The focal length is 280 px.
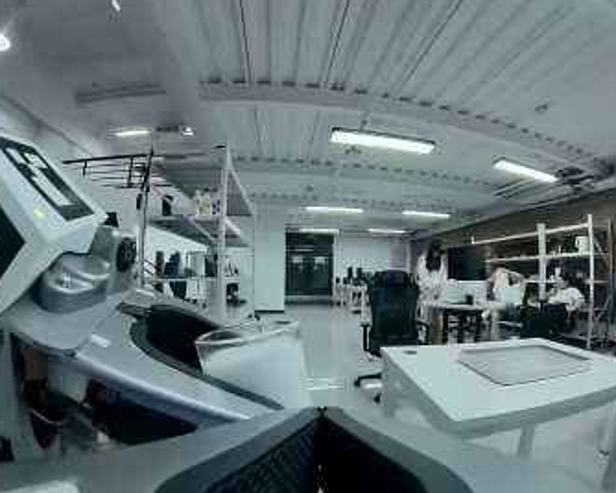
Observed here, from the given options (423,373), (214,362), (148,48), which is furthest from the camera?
(148,48)

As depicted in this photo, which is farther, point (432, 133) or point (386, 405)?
point (432, 133)

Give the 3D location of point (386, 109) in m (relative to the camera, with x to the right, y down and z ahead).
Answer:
(0.669, -1.216, 2.316)

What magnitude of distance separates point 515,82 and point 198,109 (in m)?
2.654

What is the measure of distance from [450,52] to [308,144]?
6.561 feet

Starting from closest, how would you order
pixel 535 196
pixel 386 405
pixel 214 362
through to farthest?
pixel 214 362 < pixel 386 405 < pixel 535 196

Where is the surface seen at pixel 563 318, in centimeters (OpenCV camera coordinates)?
(298.3, 76.0, 244.1)

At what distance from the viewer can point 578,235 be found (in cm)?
295.7

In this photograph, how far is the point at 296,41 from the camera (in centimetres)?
176.7

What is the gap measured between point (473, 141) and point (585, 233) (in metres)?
2.172

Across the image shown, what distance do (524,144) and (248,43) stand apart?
2809 millimetres

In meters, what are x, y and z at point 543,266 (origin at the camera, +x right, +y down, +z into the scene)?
(3.422, 0.205, 3.288)

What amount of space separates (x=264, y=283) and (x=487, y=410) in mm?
4248

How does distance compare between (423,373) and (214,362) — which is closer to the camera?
(214,362)

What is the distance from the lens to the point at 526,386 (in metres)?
0.461

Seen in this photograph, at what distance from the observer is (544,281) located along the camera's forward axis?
322.9cm

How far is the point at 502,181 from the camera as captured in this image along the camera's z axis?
3953 mm

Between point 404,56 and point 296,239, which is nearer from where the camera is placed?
point 404,56

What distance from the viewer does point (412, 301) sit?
2.189 m

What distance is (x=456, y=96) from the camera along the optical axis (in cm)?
218.1

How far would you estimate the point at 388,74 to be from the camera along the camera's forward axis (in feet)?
6.708

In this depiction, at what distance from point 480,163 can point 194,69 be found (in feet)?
11.639

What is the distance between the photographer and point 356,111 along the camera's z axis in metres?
2.311
